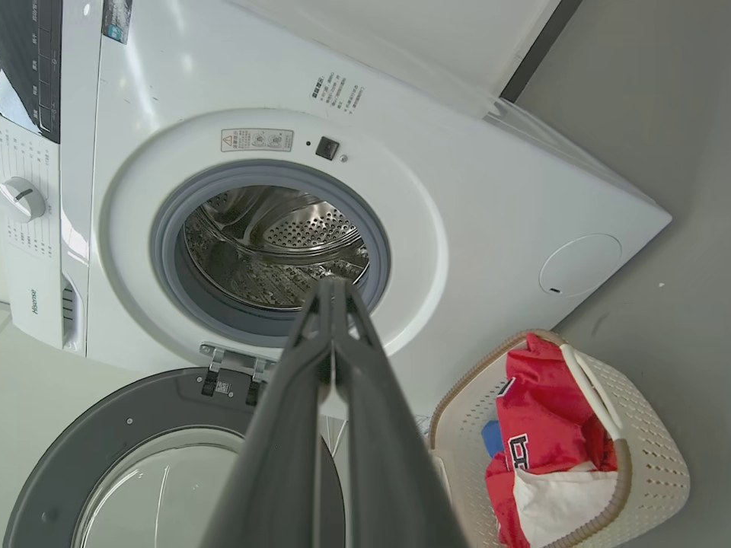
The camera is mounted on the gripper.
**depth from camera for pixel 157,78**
The camera is 34.4 centimeters from pixel 157,78.

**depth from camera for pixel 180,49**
The camera is 33.1 centimeters from pixel 180,49.

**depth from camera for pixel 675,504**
The camera is 41.2 centimeters from pixel 675,504.

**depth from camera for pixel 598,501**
The camera is 44.4 centimeters from pixel 598,501.

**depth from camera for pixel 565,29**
The camera is 87.2 centimeters from pixel 565,29.

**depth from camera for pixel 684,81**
The camera is 58.5 centimeters from pixel 684,81.

